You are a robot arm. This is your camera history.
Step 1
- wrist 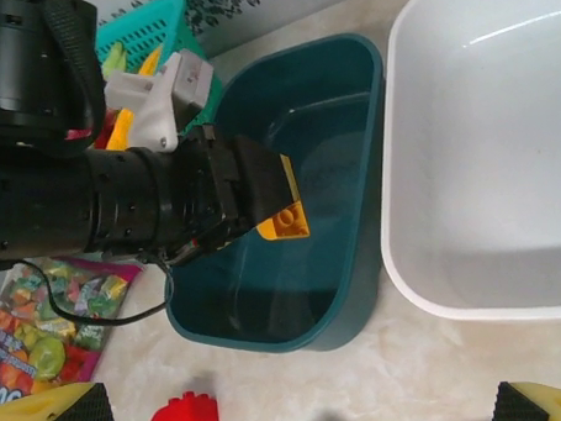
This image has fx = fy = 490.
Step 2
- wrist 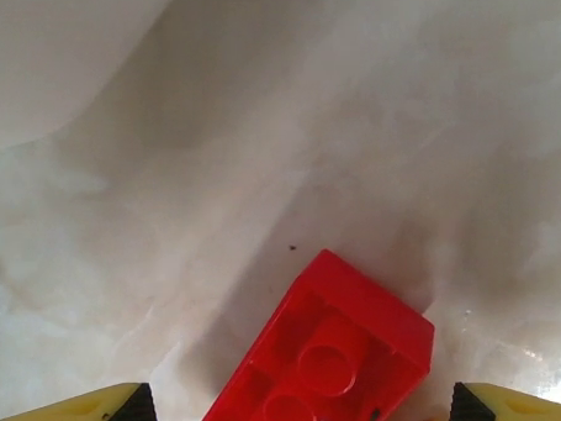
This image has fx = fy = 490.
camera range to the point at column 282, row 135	11.6 cm
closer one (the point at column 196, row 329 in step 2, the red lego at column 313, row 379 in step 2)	The red lego at column 313, row 379 in step 2
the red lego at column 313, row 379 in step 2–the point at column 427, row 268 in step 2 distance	3.6 cm
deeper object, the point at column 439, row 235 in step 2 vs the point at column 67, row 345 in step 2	The point at column 67, row 345 in step 2
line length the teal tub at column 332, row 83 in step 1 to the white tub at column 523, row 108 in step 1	15.8 cm
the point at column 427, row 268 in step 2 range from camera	11.1 cm
